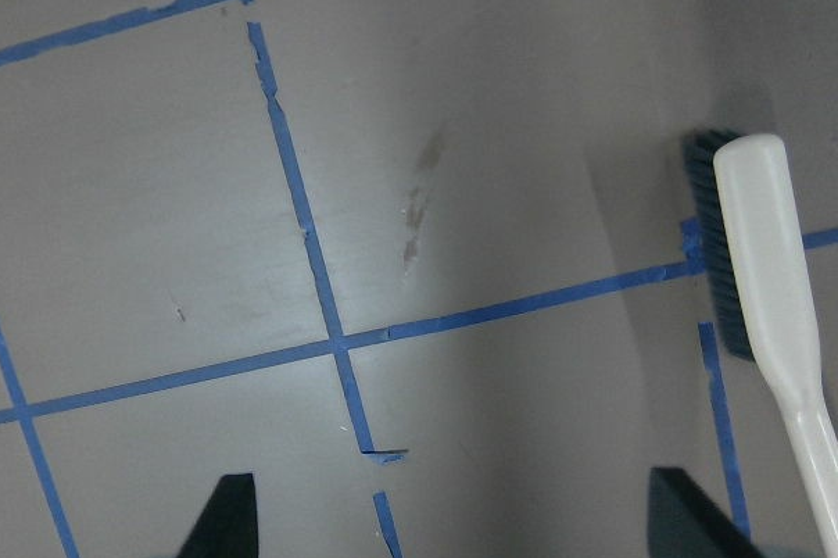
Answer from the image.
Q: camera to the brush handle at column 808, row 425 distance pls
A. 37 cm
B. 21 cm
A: A. 37 cm
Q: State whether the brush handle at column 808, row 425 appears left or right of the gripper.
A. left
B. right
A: B. right
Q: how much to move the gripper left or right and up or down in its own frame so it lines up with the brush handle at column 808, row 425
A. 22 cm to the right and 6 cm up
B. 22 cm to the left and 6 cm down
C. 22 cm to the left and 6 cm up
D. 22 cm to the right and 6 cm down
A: D. 22 cm to the right and 6 cm down
